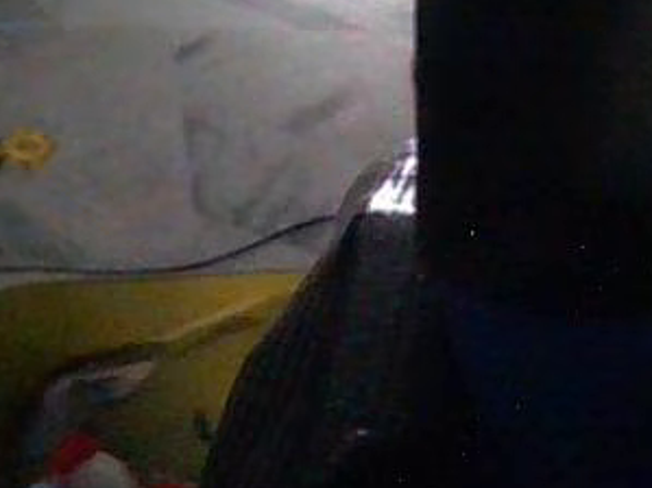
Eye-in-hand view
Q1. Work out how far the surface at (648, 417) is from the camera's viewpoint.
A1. 6.3 cm

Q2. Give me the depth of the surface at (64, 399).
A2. 63.9 cm

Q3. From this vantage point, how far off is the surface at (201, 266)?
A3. 121.3 cm

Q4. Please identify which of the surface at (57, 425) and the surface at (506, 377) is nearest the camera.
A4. the surface at (506, 377)

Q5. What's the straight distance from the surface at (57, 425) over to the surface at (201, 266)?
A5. 58.5 cm

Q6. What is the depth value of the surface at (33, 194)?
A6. 128.0 cm

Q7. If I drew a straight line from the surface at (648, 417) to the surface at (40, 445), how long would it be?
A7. 61.3 cm

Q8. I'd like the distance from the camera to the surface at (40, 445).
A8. 62.9 cm

